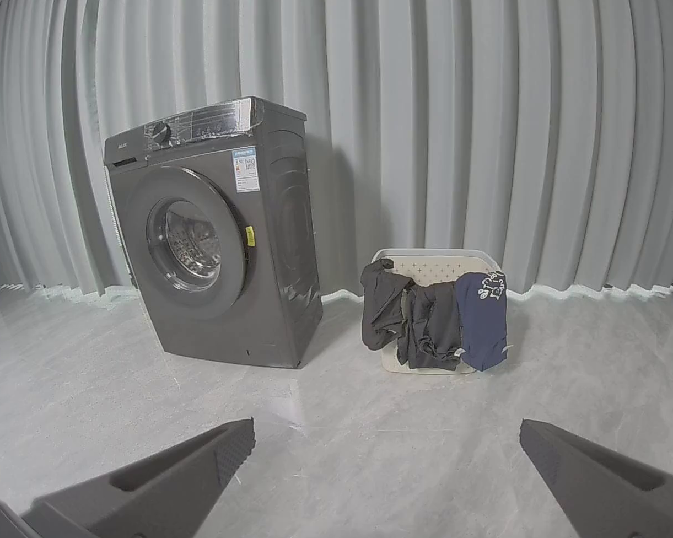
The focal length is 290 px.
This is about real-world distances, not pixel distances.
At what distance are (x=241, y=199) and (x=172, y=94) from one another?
41.06 inches

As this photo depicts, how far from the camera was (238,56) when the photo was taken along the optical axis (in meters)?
1.132

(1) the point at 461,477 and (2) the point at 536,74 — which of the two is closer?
(1) the point at 461,477

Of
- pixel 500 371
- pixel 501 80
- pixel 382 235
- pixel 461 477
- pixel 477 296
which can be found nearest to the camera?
pixel 461 477

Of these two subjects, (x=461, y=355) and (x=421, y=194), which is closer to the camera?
(x=461, y=355)

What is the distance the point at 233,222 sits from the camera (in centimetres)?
73.5

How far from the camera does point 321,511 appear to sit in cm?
51.1

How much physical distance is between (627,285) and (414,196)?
1.296 meters

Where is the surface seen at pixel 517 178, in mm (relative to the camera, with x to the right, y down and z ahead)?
(796, -415, 1097)

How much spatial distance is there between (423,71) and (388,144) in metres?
0.337

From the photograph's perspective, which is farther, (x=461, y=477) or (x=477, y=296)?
(x=477, y=296)

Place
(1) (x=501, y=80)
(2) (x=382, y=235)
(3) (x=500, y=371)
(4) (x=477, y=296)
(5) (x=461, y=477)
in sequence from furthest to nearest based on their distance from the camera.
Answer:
(2) (x=382, y=235), (1) (x=501, y=80), (3) (x=500, y=371), (4) (x=477, y=296), (5) (x=461, y=477)

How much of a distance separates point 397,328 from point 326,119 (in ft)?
3.062

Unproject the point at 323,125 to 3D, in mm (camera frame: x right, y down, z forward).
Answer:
(-67, -616, 1177)

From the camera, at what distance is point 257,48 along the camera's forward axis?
3.452 ft

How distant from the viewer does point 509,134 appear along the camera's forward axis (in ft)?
3.314

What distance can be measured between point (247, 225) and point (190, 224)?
0.882ft

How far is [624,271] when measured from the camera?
1.063 m

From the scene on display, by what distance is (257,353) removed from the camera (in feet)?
3.134

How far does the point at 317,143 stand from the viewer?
119.0 centimetres

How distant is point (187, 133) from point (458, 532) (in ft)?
3.756

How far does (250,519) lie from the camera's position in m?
0.501

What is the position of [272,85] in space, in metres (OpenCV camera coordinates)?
(-0.298, -0.798, 1.138)
